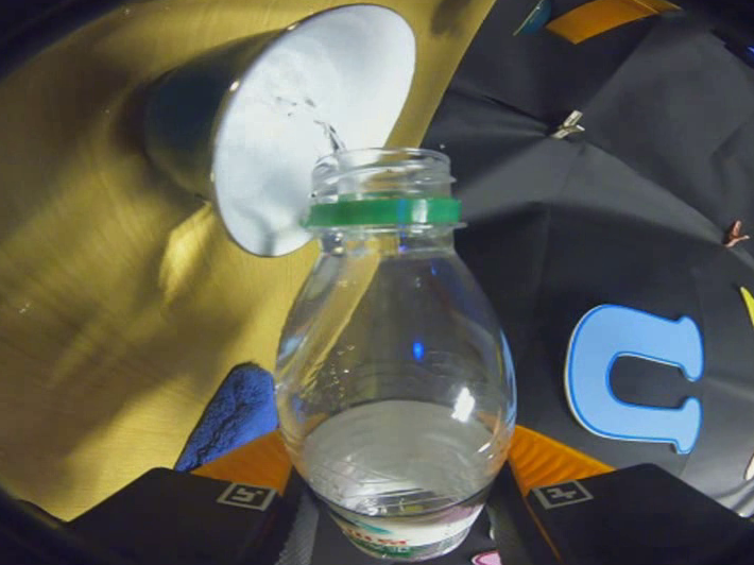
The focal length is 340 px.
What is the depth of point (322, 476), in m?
0.078
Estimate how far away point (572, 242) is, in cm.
45.1
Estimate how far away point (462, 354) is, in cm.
7.6
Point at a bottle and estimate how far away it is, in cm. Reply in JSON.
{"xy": [395, 382], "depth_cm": 7.3}
